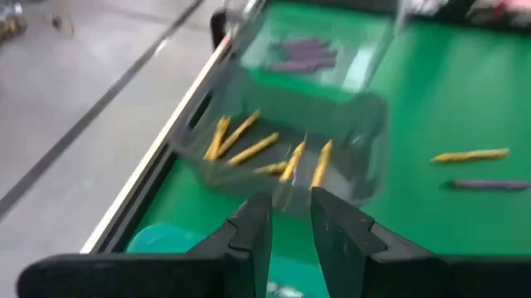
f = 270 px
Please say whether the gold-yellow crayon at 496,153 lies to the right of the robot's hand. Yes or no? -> yes
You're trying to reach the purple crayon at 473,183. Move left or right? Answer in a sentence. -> Relative to my fingers, the purple crayon at 473,183 is on my right.
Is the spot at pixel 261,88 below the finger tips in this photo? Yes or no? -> No.
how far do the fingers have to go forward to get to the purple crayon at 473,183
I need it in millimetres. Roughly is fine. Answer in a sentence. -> Measured along the approach axis, the fingertips are short of the purple crayon at 473,183 by 183 mm.
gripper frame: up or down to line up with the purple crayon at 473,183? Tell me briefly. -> You'd move down.
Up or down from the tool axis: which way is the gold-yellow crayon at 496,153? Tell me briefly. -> It's down.
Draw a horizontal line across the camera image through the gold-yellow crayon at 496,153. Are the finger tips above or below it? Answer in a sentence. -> In the camera image, the finger tips are below the gold-yellow crayon at 496,153.
